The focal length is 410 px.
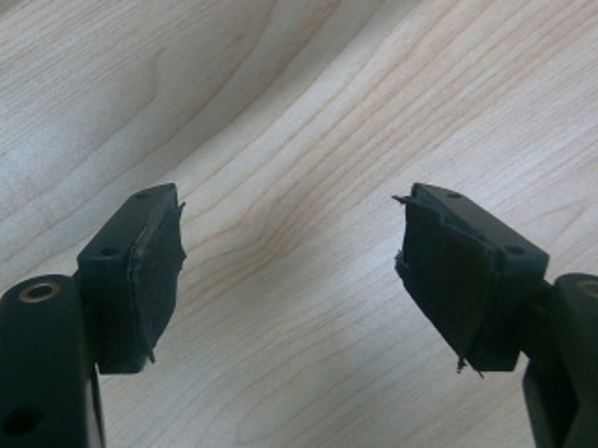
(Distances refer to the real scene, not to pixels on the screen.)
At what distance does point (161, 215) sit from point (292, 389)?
0.088 metres

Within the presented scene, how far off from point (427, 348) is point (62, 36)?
6.84 inches

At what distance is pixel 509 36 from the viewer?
0.156 meters

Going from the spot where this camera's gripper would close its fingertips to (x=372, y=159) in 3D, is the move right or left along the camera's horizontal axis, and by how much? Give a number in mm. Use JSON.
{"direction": "right", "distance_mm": 30}

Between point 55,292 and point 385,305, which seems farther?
point 385,305

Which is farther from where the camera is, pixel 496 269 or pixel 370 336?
pixel 370 336

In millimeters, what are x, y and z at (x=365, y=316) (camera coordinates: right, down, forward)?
(24, 34, 150)

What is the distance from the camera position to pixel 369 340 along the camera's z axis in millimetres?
150

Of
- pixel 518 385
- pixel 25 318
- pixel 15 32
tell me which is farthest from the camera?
pixel 518 385

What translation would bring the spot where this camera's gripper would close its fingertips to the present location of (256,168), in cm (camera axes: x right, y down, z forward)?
(-1.2, -1.5, 3.8)

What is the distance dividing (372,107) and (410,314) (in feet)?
0.253

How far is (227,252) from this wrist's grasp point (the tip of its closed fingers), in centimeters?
4.5

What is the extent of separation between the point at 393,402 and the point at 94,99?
0.154 meters

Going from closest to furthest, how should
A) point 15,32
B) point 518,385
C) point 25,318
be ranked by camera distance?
point 25,318, point 15,32, point 518,385

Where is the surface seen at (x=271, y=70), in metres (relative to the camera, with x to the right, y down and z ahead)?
(-0.010, -0.056, 0.146)

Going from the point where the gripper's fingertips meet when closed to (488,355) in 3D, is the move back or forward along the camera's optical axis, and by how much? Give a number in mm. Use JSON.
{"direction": "back", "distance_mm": 23}

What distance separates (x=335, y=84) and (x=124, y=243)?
10.2 centimetres

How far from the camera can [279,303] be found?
0.147 m

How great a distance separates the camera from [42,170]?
0.137 metres

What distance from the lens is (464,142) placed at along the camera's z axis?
15.4 cm

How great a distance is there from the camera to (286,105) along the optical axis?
14.7cm

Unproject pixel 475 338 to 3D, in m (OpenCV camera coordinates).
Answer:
(0.035, 0.023, 0.083)

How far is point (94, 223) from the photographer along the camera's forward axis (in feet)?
0.458

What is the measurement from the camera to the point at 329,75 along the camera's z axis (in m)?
0.148

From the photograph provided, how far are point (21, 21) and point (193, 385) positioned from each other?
0.473ft

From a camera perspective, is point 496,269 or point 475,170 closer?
point 496,269

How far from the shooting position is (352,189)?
0.149 metres
